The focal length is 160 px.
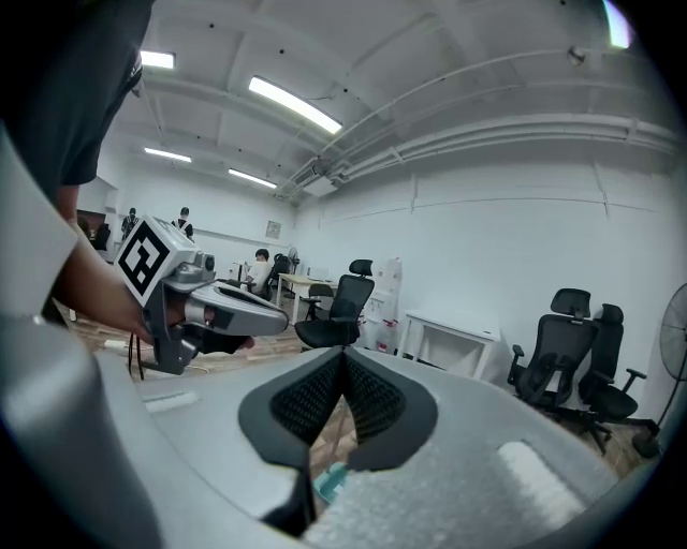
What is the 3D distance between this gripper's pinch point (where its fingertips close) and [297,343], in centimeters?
208.7

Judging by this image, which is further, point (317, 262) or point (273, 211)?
point (273, 211)

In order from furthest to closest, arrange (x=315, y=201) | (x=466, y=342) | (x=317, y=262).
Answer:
(x=315, y=201) > (x=317, y=262) > (x=466, y=342)

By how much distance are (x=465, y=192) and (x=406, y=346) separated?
205.8 centimetres

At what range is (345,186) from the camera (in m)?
3.359

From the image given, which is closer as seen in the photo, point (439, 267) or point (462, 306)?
point (462, 306)

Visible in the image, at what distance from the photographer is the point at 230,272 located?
13.828 feet

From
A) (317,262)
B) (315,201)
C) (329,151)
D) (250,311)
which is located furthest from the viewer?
(315,201)

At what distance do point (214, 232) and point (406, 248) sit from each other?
4.908 metres

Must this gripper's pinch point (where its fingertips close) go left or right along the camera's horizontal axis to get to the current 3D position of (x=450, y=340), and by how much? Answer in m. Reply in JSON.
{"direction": "right", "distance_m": 1.198}

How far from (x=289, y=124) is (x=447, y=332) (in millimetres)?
3621

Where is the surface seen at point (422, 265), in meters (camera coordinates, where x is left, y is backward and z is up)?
(-0.991, -1.908, 0.072)

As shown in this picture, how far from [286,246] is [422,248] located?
14.445 feet

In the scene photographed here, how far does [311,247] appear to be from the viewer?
161.02 inches

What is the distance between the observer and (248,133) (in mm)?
2226

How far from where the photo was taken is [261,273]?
7.472 feet

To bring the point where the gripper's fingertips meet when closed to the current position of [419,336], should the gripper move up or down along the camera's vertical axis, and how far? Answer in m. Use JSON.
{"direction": "down", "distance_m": 0.729}

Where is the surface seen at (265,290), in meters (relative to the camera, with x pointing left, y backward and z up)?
(1.218, -2.380, -0.297)

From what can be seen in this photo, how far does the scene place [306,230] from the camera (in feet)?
14.678

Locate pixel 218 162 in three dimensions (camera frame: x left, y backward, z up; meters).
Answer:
(3.261, -3.111, 2.844)

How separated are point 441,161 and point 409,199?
0.726 m

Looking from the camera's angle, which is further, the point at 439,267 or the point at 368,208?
the point at 368,208

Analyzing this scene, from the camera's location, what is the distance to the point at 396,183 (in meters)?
2.325

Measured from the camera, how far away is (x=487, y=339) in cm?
90.0

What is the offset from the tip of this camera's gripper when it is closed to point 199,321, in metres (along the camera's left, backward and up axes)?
(0.133, -0.016, 0.004)

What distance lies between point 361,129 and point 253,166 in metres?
2.811

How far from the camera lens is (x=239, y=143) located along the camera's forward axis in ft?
8.183
